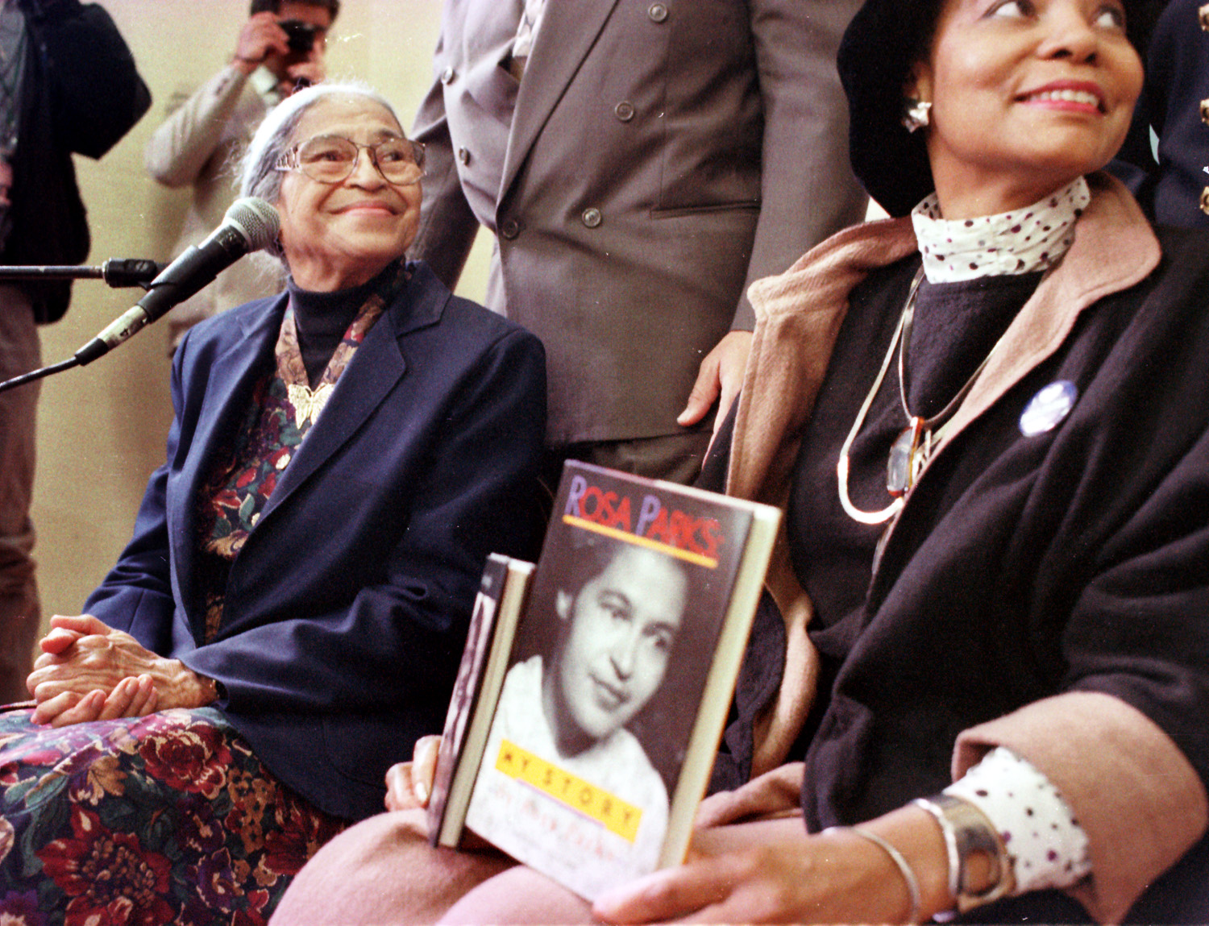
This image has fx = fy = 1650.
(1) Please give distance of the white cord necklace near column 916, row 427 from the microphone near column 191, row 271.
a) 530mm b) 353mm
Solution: a
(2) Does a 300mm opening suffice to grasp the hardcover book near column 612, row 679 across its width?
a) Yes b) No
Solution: a
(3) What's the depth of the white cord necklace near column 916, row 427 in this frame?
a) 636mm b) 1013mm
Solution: b
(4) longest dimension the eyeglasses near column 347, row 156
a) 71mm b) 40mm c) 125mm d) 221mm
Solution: c
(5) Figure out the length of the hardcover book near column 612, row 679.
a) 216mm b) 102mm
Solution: a
